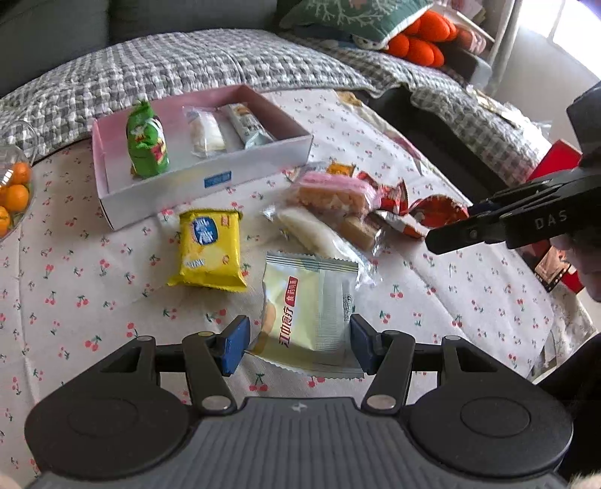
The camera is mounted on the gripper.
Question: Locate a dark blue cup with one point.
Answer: Not visible

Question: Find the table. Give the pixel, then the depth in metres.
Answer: (94, 301), 0.204 meters

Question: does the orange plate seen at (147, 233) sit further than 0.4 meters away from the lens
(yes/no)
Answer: Not in the image

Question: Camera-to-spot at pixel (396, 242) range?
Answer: 0.299 meters

